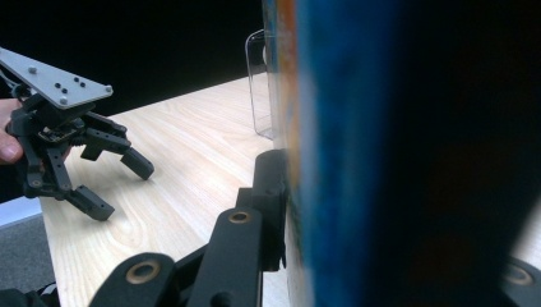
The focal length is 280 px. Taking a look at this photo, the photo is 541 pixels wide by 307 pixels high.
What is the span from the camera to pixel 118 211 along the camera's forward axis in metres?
0.299

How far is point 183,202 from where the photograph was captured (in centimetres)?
30.4

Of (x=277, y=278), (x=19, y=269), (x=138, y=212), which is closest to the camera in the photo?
(x=277, y=278)

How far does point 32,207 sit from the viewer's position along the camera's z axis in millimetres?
1380

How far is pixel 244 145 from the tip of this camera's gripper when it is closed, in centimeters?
30.1

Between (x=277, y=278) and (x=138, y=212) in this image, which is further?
(x=138, y=212)

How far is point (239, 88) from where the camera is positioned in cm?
66.2

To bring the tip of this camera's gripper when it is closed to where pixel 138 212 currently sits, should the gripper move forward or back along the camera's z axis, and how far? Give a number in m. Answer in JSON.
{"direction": "forward", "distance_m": 0.182}

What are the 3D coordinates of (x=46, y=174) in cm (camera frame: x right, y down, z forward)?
(-21.5, 2.0, 26.5)

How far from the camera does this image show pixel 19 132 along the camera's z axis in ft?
0.842

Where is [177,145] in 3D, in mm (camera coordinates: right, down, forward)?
(-142, -12, 427)

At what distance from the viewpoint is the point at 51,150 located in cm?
27.1

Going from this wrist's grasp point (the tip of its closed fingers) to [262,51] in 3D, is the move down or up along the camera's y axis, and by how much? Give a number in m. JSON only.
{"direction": "up", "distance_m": 0.148}

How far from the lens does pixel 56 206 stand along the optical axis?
0.315m

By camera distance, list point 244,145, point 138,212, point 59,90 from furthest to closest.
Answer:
1. point 244,145
2. point 138,212
3. point 59,90

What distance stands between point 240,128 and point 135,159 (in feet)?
0.573

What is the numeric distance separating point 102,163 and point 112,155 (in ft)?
0.070

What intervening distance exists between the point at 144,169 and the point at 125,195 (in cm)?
3.7

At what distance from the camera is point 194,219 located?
278mm

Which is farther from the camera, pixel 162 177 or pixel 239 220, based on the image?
pixel 162 177

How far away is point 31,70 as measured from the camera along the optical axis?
0.784ft

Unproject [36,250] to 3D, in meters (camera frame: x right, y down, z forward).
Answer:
(-0.983, 0.407, 1.159)

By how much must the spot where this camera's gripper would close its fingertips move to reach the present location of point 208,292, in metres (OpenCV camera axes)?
(-0.020, 0.018, -0.064)

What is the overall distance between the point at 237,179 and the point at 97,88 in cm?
17.5

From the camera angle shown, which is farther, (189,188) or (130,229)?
(189,188)

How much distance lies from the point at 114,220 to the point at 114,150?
9.0cm
